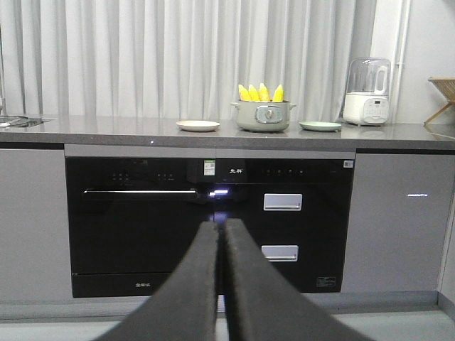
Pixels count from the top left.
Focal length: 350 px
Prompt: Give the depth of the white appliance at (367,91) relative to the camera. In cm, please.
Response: Roughly 192.6 cm from the viewpoint.

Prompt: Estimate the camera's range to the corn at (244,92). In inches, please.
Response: Estimated at 63.8 in.

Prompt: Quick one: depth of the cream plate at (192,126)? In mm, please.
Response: About 1636 mm from the camera.

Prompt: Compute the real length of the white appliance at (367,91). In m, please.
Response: Roughly 0.359 m.

